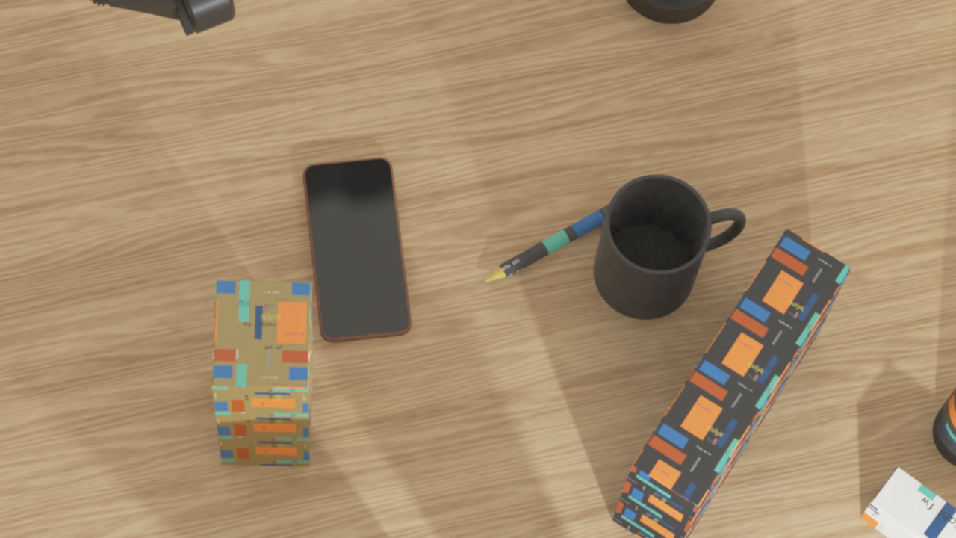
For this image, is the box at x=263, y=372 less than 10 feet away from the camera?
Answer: Yep
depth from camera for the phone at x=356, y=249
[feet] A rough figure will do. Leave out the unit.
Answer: 8
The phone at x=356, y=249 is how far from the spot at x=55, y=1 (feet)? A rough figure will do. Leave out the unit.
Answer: 1
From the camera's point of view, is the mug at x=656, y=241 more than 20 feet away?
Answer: Nope
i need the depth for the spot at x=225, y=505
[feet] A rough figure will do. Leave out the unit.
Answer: 8
